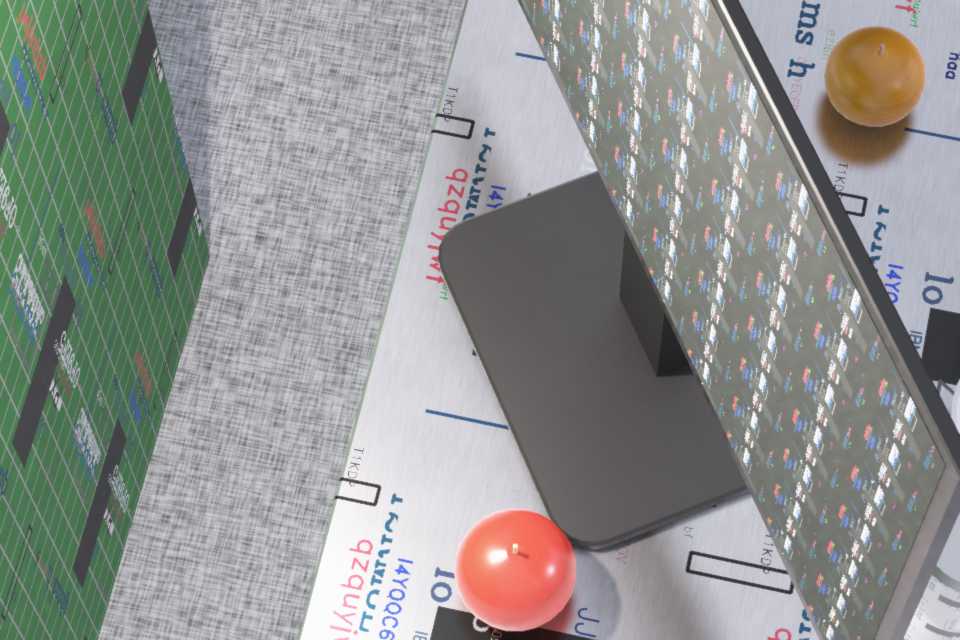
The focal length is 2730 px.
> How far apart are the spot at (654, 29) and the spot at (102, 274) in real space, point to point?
94 cm.
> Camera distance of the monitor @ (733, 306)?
130 cm.
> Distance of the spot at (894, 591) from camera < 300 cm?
Yes.
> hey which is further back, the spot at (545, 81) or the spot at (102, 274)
The spot at (102, 274).
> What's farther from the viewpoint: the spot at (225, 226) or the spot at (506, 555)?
The spot at (225, 226).
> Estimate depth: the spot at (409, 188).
253 cm.
